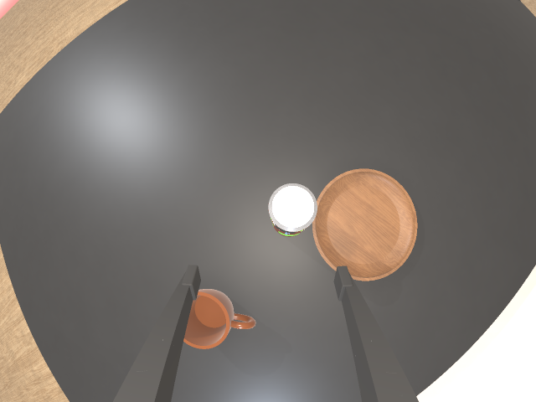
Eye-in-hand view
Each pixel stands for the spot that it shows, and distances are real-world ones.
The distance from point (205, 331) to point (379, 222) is 32.2 cm.
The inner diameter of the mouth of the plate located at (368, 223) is 16.5 cm.
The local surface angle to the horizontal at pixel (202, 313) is 0 degrees.
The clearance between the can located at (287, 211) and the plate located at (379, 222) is 0.7 cm.
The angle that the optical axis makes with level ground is 80 degrees.
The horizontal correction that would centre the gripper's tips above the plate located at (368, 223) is 14.9 cm.
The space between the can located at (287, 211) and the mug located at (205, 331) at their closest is 12.0 cm.
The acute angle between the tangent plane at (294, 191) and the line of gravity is 90 degrees.
